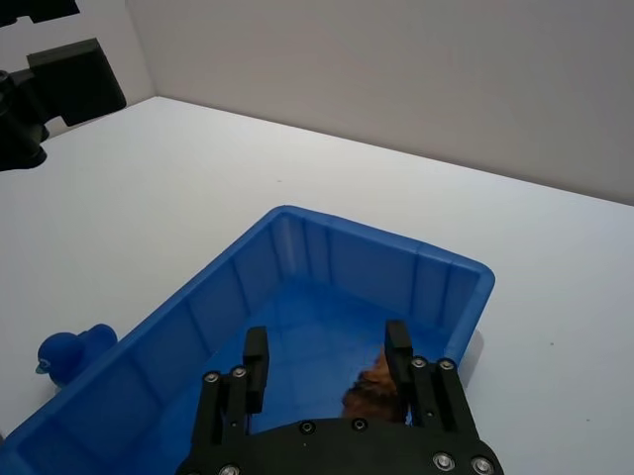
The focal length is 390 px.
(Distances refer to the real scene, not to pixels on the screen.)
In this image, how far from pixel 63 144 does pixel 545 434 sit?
0.718m

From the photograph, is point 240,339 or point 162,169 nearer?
point 240,339

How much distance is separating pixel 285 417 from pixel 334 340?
67 millimetres

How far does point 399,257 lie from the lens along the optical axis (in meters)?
0.278

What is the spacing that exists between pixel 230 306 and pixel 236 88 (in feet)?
1.485

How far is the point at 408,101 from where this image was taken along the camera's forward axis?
0.474 meters

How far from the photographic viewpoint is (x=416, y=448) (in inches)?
4.04

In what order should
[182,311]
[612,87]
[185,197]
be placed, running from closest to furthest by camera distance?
[182,311] < [612,87] < [185,197]

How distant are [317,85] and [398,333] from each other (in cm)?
45.5

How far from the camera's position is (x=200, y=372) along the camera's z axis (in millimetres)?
284

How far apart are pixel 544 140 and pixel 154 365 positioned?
1.393ft

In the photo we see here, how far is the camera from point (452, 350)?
20.5 cm

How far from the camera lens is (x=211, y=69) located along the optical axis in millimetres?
641

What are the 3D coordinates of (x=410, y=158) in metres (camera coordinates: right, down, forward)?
(0.119, -0.100, 0.490)

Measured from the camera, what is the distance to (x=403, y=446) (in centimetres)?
10.3

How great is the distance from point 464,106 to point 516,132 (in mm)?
63

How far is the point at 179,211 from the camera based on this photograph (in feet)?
1.510

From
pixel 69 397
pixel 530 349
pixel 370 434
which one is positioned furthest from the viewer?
pixel 530 349

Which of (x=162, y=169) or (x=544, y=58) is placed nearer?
(x=544, y=58)

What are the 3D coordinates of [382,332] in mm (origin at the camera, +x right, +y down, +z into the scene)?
(52, 74, 301)

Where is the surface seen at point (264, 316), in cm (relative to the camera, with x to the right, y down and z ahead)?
(-4.2, 6.4, 32.1)

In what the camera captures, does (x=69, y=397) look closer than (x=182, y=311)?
Yes

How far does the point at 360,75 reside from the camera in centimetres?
49.2
